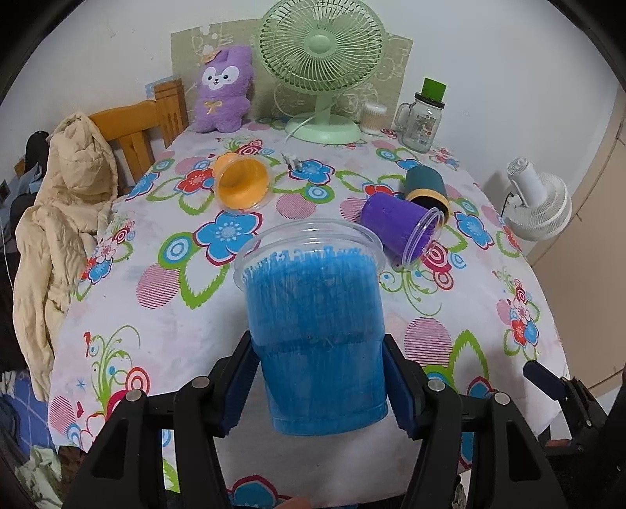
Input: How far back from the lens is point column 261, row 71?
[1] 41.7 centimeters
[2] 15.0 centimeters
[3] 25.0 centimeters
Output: [1] 41.7 centimeters
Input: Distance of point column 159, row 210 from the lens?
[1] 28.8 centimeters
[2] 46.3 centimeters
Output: [1] 28.8 centimeters
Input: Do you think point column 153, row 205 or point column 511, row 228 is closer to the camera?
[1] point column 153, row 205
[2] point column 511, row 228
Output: [1] point column 153, row 205
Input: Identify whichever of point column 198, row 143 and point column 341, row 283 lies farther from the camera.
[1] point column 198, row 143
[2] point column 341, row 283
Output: [1] point column 198, row 143
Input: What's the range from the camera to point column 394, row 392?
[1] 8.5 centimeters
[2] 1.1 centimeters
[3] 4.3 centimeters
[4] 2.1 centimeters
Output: [1] 8.5 centimeters
